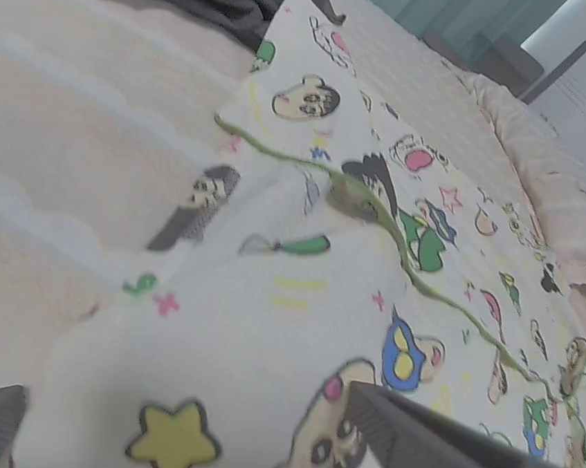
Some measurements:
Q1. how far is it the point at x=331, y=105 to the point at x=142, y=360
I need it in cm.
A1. ~19.6 cm

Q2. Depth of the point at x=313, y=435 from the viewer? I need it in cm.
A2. 9.5 cm, roughly.

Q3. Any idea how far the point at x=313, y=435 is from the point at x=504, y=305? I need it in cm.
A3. Approximately 28.0 cm.

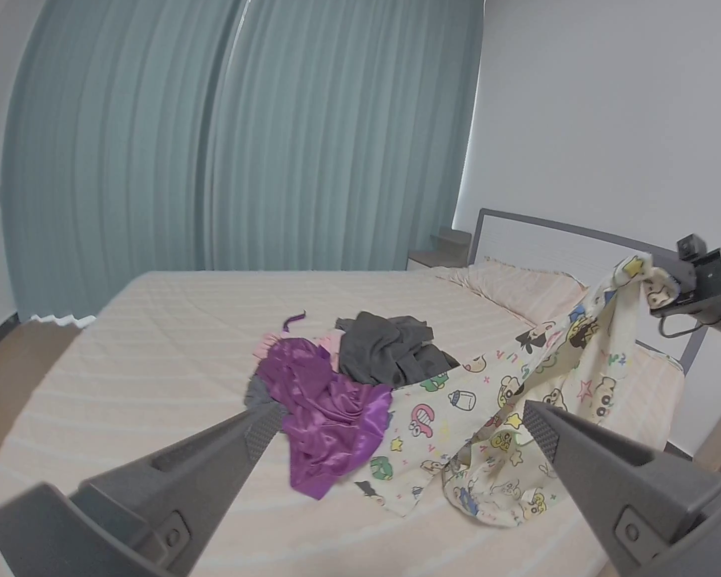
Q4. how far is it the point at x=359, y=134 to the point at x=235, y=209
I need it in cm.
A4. ~86.6 cm

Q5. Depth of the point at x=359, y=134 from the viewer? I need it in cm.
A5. 146.6 cm, roughly.

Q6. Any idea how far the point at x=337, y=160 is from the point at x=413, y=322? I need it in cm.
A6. Approximately 113.6 cm.

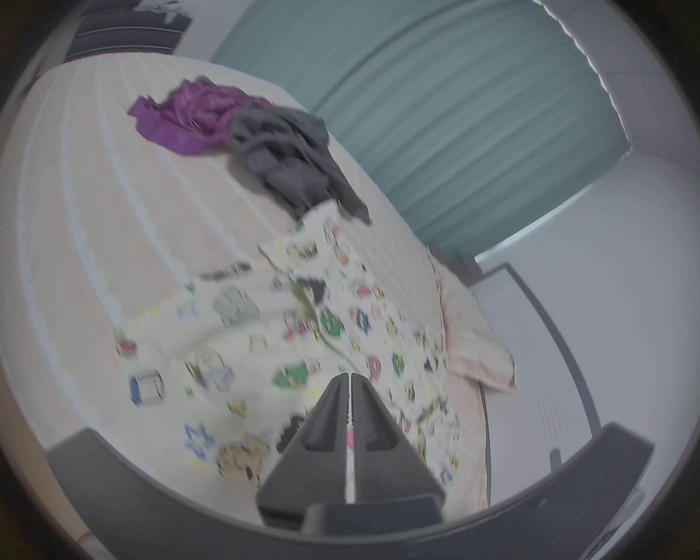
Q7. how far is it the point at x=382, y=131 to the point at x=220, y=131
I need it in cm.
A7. ~133.0 cm

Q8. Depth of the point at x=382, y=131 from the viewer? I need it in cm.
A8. 115.6 cm, roughly.

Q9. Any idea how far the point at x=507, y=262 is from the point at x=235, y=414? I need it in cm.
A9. Approximately 161.5 cm.

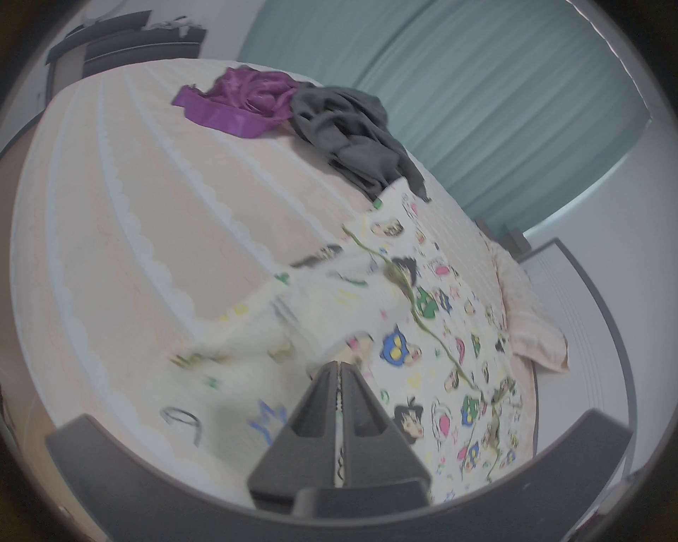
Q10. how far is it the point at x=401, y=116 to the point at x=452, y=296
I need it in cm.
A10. ~141.8 cm

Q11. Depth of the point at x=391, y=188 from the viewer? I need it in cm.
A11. 28.3 cm, roughly.

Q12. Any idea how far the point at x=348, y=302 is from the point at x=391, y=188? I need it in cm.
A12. Approximately 22.8 cm.

